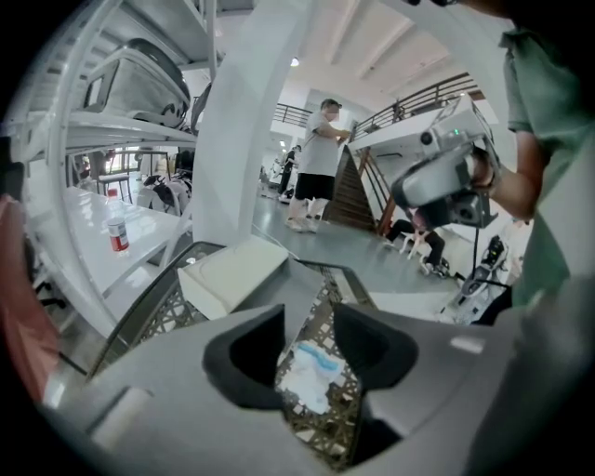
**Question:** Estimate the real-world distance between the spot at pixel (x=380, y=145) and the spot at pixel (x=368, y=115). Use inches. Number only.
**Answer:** 70.4

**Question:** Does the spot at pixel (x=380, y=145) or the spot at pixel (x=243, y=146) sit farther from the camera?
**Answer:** spot at pixel (x=380, y=145)

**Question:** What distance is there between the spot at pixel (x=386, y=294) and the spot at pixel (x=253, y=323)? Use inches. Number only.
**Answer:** 50.6

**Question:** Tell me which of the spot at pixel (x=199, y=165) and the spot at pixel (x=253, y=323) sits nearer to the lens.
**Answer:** spot at pixel (x=253, y=323)

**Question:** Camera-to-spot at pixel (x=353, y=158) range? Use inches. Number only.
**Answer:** 139.7

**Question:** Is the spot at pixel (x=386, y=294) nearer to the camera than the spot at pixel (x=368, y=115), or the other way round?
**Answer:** spot at pixel (x=386, y=294)

